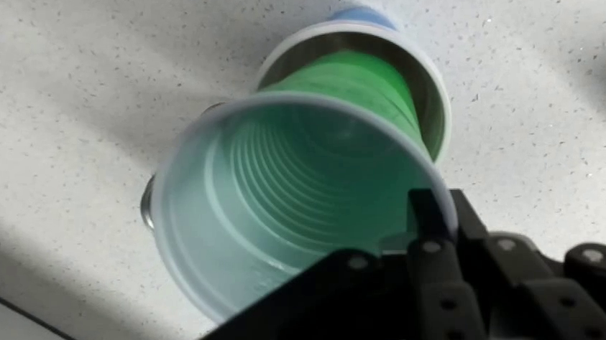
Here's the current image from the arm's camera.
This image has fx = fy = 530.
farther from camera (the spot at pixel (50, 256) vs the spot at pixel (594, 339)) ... the spot at pixel (50, 256)
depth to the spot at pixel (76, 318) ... 0.515 metres
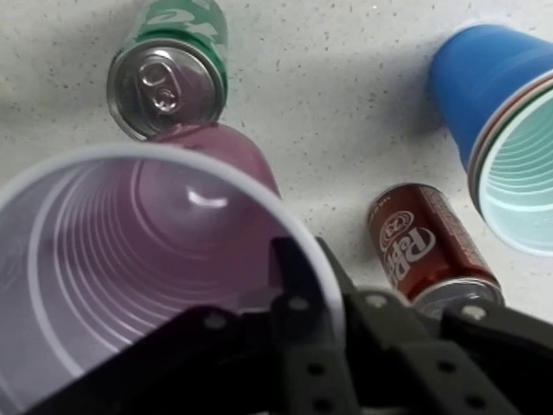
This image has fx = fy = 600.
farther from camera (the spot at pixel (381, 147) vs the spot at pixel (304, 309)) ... the spot at pixel (381, 147)
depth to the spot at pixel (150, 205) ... 0.224 metres
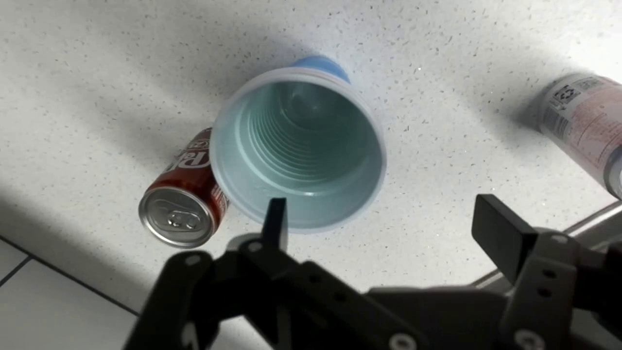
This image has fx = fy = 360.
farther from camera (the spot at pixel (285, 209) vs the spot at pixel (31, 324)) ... the spot at pixel (31, 324)
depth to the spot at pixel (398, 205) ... 0.353 metres
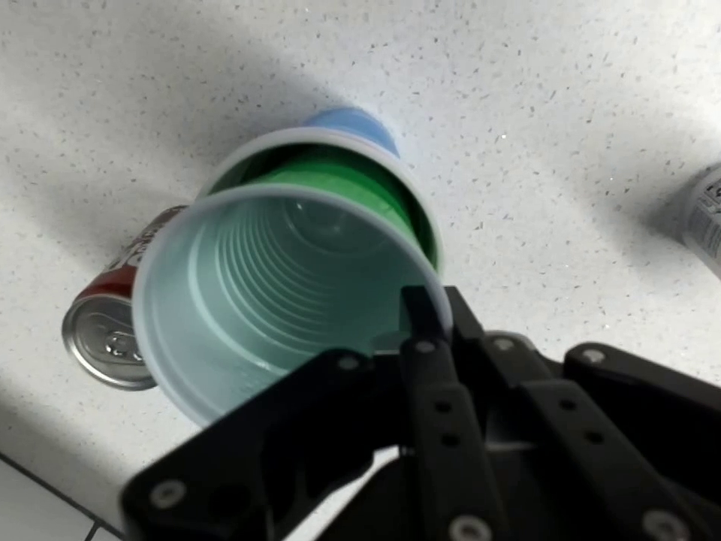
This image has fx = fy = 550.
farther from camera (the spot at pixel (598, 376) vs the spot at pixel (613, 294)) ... the spot at pixel (613, 294)
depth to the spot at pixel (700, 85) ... 0.278 metres
